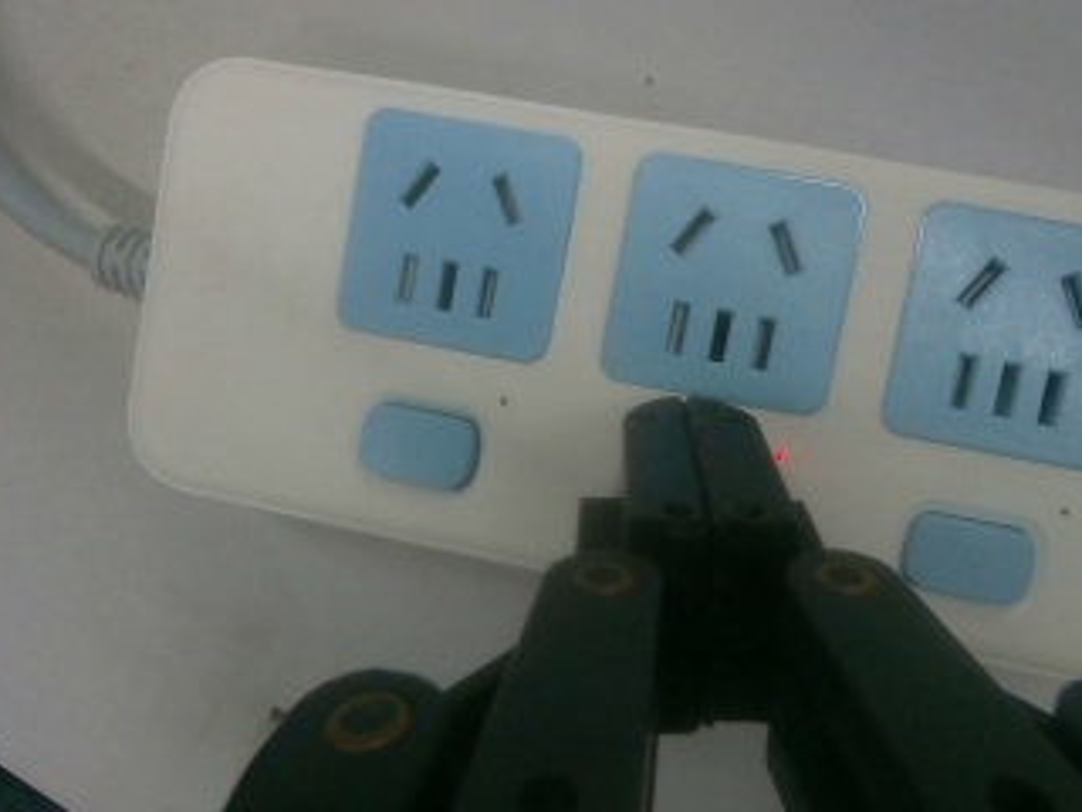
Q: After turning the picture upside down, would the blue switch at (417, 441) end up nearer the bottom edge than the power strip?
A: no
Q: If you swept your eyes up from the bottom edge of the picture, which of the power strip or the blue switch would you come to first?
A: the blue switch
